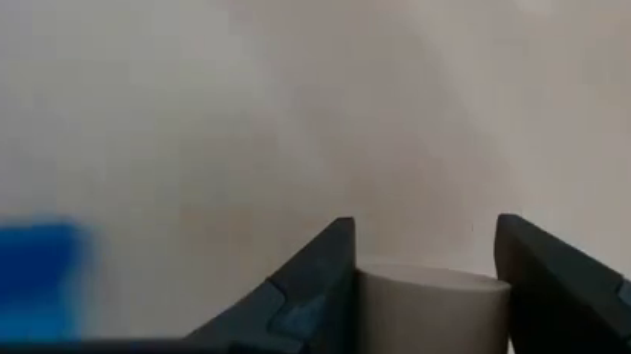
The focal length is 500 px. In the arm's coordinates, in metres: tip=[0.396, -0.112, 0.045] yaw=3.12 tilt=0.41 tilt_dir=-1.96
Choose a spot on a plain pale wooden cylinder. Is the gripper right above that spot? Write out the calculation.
Plain pale wooden cylinder: pixel (431, 348)
Going straight down, the gripper lands at: (420, 249)
Offset right in the image ≈ -0.005 m, ignoring height (the point only appears right of the landing spot because of the viewpoint)
Offset up in the image ≈ -0.012 m
Image right, in the arm's axes = (cos(yaw), sin(yaw)) = (cos(3.12), sin(3.12)) = (-1.000, 0.022)
Image up, in the arm's axes = (-sin(yaw), cos(yaw)) = (-0.022, -1.000)
Move = offset right × image right + offset up × image up = -0.005 × (-1.000, 0.022) + (-0.012) × (-0.022, -1.000) = (0.005, 0.012) m
Goal = tip + move = (0.396, -0.112) + (0.005, 0.012) = (0.401, -0.100) m
Distance to move = √(0.005² + 0.012²) = 0.013 m
Lined up (within 0.02 m)? 0.013 < 0.02, so yes
